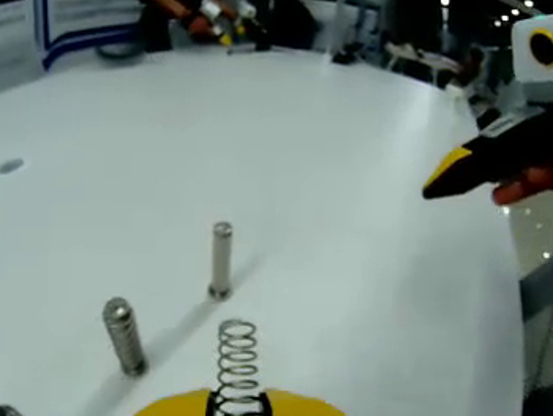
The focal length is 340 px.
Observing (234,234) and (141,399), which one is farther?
(234,234)

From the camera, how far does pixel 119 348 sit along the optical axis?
0.145 meters

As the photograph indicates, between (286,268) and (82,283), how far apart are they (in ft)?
0.512

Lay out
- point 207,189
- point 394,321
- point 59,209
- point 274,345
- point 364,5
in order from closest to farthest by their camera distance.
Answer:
point 274,345
point 394,321
point 59,209
point 207,189
point 364,5

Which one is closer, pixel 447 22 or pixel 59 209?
pixel 59 209

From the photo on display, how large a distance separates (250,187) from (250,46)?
4.518 ft

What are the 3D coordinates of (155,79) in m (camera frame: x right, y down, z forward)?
(-0.286, -0.320, 0.743)

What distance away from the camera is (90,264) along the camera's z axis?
0.742 feet

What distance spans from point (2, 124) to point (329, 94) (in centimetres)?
72.7

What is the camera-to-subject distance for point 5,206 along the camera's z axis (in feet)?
0.872

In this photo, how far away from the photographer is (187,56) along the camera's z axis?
1092 mm

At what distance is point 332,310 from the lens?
0.751 feet

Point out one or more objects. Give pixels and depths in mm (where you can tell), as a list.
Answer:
- spring (239, 356)
- bare pin (221, 261): 206 mm

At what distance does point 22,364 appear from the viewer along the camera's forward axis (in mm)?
144

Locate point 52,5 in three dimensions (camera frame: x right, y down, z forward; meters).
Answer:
(-1.328, -1.327, 1.475)

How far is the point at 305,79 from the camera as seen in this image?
90.4 cm

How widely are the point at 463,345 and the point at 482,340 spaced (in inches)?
0.91

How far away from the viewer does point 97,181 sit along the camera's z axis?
0.327m
